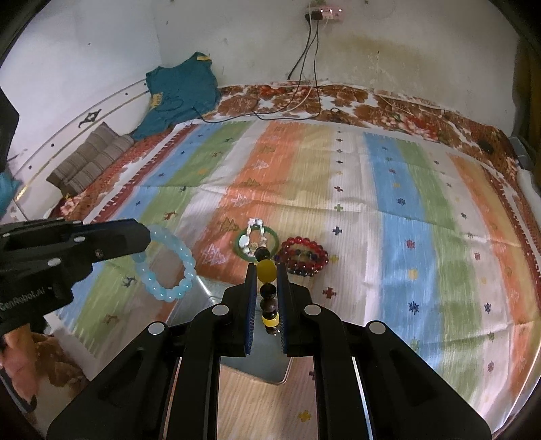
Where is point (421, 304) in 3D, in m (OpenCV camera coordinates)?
(0.228, 0.126, 0.233)

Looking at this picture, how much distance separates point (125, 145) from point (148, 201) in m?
0.462

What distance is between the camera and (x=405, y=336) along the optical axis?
0.206 m

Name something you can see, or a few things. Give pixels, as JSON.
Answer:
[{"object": "striped cushion", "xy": [88, 159]}, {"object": "shiny metal tray", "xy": [202, 304]}, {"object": "red bead bracelet", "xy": [304, 255]}, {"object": "yellow-and-black bead bracelet", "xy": [268, 320]}]

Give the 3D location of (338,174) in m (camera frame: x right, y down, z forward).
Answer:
(0.155, -0.105, 0.444)

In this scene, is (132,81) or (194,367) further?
(132,81)

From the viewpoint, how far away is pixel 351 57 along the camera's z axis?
0.670 m

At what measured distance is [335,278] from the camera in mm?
284

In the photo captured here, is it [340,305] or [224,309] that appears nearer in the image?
[224,309]

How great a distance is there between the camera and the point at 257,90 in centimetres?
86.6

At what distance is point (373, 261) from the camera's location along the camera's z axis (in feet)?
0.962

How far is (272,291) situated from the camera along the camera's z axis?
12.0 cm

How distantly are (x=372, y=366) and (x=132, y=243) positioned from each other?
132mm

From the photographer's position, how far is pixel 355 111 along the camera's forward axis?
0.688m

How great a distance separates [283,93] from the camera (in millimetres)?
825

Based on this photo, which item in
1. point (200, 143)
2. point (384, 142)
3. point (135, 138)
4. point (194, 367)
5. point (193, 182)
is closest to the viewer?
point (194, 367)

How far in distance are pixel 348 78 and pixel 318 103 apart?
253mm

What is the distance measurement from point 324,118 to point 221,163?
42.7 centimetres
